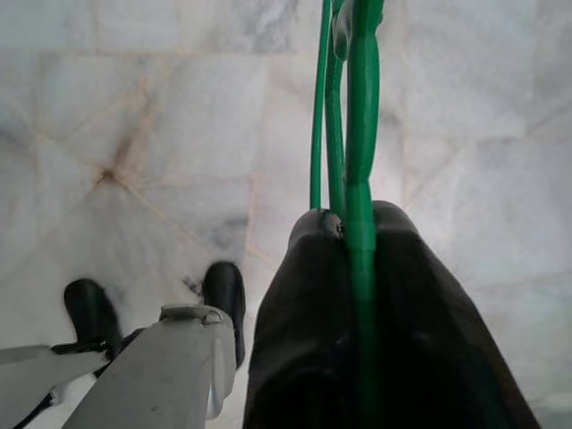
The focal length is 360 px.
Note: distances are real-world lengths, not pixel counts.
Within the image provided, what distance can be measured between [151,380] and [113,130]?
517mm

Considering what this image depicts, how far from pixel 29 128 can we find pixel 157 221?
26.8 centimetres

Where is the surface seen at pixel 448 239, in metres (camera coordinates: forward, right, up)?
(0.688, 0.306, -0.059)

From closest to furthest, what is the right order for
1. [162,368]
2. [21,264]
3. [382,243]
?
[382,243] < [162,368] < [21,264]

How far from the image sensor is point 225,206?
64.7cm

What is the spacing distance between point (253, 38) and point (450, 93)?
0.39 m

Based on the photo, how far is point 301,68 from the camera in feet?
2.15

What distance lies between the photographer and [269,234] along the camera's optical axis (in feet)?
2.15

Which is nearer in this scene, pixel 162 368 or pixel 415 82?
pixel 162 368

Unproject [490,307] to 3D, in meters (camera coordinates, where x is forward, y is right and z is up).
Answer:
(0.697, 0.392, -0.191)

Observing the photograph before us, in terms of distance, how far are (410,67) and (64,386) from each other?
725 mm

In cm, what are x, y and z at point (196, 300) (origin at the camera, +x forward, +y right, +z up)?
(64.5, -16.3, -16.4)

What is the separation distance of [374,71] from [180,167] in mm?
611

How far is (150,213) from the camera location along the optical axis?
0.64 m

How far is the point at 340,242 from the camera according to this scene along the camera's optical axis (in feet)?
0.23

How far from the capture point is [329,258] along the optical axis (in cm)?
6.4

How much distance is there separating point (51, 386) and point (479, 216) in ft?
2.34

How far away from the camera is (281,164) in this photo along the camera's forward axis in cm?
65.4

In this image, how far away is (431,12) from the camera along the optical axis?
26.90 inches

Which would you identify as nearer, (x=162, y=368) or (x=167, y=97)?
(x=162, y=368)

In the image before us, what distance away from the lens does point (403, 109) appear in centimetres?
68.0

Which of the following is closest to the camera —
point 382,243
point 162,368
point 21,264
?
point 382,243
